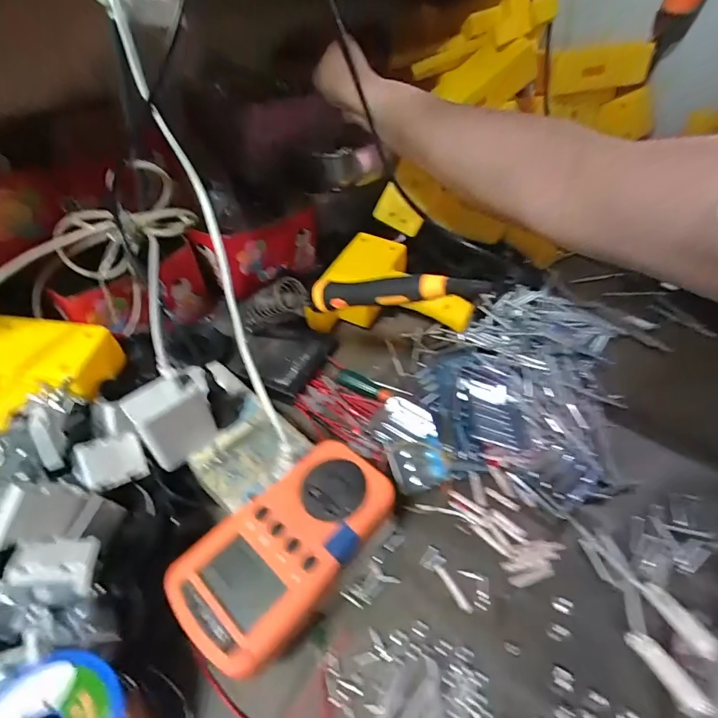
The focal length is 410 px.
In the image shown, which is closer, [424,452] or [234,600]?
[234,600]

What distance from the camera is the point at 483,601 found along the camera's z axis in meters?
0.264

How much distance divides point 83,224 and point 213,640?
298 millimetres

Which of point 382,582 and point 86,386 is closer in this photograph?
point 382,582

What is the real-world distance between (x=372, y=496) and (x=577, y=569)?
0.154 m

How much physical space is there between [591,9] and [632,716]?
721mm

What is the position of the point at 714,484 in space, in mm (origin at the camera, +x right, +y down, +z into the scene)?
(275, 97, 316)

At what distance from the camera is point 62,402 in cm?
30.9

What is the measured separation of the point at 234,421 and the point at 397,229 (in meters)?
0.327

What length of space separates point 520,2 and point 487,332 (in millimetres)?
370

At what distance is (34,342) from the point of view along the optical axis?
34.4 centimetres

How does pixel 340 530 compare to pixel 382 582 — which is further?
pixel 382 582

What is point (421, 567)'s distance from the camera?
280mm

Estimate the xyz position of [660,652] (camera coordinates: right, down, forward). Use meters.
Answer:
(0.139, 0.135, 0.188)

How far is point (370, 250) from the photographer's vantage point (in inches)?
18.09

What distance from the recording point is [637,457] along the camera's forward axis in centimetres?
33.6

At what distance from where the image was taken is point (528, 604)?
263mm

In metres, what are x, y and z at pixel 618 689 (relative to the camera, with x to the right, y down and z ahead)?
(0.146, 0.185, 0.230)

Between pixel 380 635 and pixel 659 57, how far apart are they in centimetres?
71.8

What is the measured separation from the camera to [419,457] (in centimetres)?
32.8

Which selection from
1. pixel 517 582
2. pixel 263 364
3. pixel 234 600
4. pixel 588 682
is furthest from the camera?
pixel 263 364

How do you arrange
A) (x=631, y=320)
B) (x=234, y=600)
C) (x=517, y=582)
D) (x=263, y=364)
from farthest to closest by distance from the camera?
(x=631, y=320)
(x=263, y=364)
(x=517, y=582)
(x=234, y=600)

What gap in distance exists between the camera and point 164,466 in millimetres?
298
